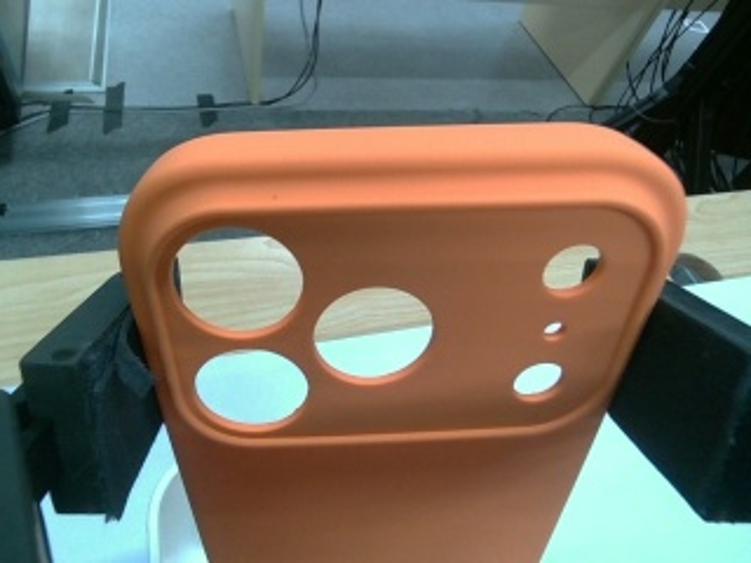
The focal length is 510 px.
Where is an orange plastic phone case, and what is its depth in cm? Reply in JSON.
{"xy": [418, 467], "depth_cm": 9.0}
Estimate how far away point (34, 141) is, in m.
1.369
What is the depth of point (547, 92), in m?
1.777
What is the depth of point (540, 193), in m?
0.065
